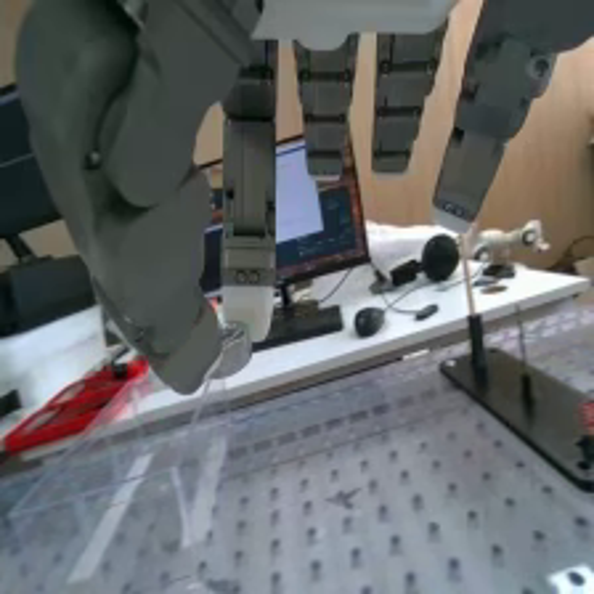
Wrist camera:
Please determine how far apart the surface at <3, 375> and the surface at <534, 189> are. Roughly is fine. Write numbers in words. One hundred twenty-six inches
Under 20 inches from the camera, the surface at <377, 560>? Yes
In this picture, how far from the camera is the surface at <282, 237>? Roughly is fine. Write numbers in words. Forty-two inches
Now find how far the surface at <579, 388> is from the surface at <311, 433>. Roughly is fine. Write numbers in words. Nine inches
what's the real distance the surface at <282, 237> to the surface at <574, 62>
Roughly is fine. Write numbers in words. One hundred fifteen inches
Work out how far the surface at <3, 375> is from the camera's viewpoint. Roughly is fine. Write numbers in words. Thirty-five inches
